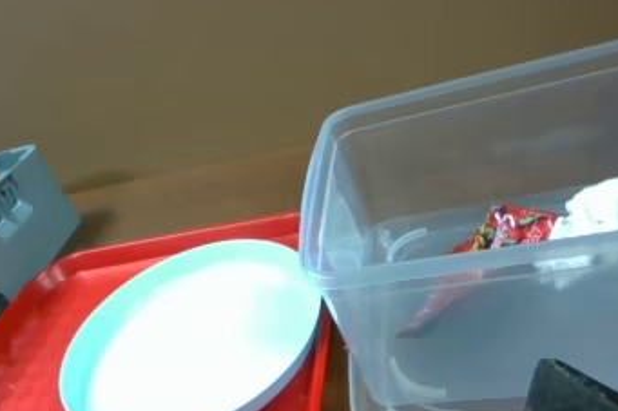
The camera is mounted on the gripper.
Compute the distance between the fingertips and the plate near (187,350).
12.5 in, roughly.
